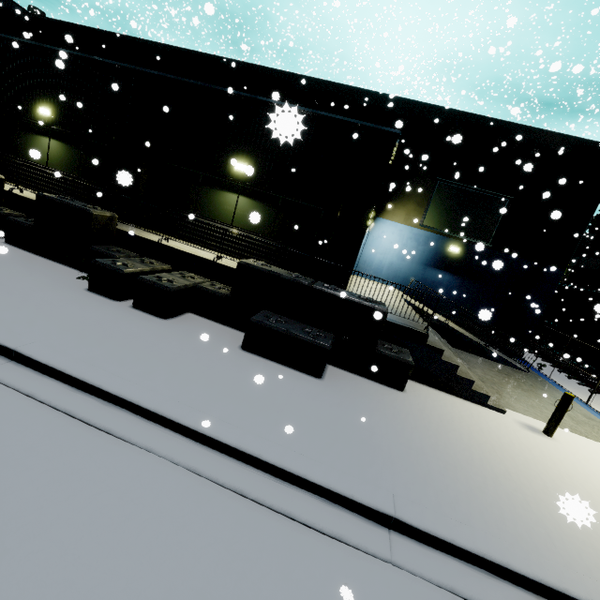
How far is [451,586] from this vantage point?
3311 millimetres

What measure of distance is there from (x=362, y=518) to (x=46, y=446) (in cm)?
395

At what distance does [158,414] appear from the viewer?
4.26 meters

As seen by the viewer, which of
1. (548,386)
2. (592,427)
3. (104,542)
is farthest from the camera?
(548,386)

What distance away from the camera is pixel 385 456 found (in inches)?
189

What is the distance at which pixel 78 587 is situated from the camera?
2.47 metres

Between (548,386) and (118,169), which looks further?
(548,386)

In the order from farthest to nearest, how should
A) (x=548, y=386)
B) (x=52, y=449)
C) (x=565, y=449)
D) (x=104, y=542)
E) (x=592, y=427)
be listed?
(x=548, y=386), (x=592, y=427), (x=565, y=449), (x=52, y=449), (x=104, y=542)

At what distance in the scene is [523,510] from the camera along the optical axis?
4.55 m

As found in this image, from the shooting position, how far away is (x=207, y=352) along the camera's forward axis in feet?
20.8

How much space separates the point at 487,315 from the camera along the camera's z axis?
3.92 metres

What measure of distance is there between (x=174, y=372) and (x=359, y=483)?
3475 millimetres

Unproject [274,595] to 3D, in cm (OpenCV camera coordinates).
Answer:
(-24, 277, 281)

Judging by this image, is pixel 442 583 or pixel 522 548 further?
pixel 522 548

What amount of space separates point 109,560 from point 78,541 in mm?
353

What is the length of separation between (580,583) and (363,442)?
2858 millimetres

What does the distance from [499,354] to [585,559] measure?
1123 centimetres

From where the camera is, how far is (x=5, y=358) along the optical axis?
184 inches

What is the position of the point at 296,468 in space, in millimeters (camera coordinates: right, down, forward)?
(-44, 2236, 3986)

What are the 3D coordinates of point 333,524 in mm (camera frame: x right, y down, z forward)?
(399, 2691, 3596)

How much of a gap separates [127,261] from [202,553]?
23.6ft

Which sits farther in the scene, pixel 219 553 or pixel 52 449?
pixel 52 449

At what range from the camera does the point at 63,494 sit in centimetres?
311
